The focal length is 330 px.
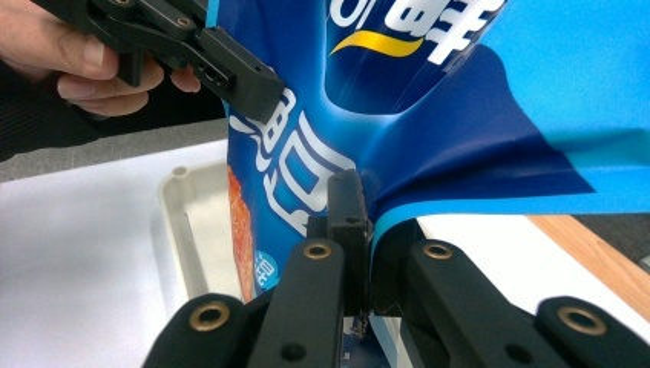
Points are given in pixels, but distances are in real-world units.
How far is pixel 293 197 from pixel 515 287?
10.17 inches

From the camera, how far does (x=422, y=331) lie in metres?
0.073

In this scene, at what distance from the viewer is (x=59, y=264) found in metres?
0.286

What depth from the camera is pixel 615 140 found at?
6.2 cm

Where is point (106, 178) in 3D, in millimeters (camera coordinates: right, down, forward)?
(-236, -5, 359)

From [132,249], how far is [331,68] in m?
0.278

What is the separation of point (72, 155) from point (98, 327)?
4.412ft

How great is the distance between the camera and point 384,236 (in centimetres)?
8.3

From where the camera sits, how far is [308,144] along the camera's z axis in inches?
5.05

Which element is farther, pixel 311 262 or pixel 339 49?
pixel 339 49

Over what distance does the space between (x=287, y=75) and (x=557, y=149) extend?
0.095m

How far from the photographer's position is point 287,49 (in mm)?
127

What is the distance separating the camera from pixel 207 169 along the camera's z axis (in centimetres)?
33.4

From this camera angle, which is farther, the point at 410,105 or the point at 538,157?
the point at 410,105

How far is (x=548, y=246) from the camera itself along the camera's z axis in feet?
1.114

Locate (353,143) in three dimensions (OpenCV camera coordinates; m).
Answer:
(0.010, -0.014, 0.113)

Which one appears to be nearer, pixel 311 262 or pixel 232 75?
pixel 311 262

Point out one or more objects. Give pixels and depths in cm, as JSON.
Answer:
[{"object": "tray wall", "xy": [178, 223], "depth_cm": 31.0}]
